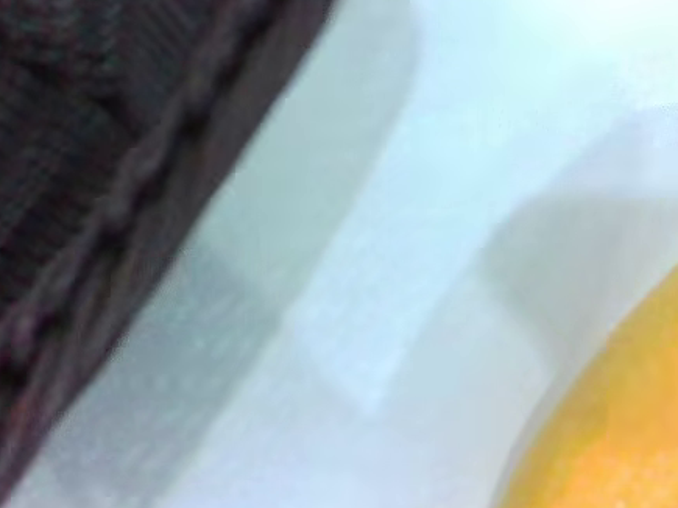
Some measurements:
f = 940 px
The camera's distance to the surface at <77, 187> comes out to twenty-four centimetres.
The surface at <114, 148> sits twenty-four centimetres from the camera.
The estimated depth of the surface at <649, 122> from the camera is twenty-six centimetres.
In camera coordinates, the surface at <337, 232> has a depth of twenty-five centimetres.
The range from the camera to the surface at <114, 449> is twenty-four centimetres.
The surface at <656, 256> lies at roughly twenty-six centimetres from the camera.
